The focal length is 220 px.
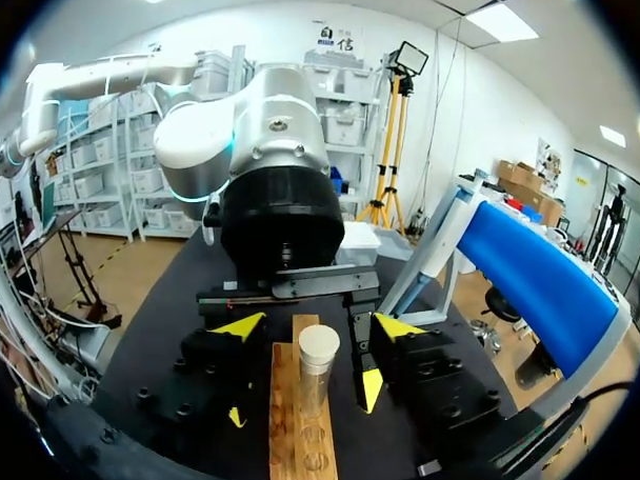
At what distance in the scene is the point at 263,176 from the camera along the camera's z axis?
0.100 meters

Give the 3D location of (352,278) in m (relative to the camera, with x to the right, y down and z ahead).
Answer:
(0.022, 0.027, 0.153)

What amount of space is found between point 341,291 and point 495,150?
11.244ft

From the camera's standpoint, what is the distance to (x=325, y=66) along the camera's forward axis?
4.359 ft

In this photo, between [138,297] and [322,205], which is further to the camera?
[138,297]

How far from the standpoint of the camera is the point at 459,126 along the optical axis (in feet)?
6.761

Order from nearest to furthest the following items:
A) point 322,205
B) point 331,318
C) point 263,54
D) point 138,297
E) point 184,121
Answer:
point 322,205 → point 184,121 → point 331,318 → point 138,297 → point 263,54

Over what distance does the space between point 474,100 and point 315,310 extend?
308.7 cm

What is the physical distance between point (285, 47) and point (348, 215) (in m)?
1.888

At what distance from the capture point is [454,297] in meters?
1.570

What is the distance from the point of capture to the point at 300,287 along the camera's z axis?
0.147m

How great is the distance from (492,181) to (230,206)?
3.529 m

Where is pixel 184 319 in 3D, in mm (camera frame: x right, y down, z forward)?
(-255, 151, 344)

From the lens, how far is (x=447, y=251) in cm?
23.8

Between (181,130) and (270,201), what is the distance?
19.0 cm

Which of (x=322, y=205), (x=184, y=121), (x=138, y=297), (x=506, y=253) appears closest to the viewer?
(x=322, y=205)

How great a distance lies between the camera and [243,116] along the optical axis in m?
0.199

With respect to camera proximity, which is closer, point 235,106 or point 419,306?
point 235,106

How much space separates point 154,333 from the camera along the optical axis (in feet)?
0.973

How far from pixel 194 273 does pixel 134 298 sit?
1.389 metres

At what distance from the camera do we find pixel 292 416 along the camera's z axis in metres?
0.211

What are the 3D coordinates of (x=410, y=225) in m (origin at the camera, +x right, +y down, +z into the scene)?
(1.115, -0.174, 2.596)
